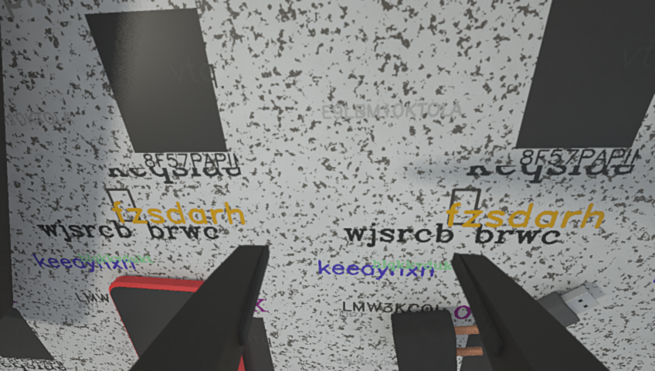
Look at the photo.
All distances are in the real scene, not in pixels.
range the spot at (629, 298) to the spot at (355, 264): 144mm
range the spot at (281, 262) to the plug near (429, 341): 89mm
range the spot at (524, 17) to the spot at (97, 156): 188mm
range the spot at (641, 285) to the spot at (53, 291): 336mm
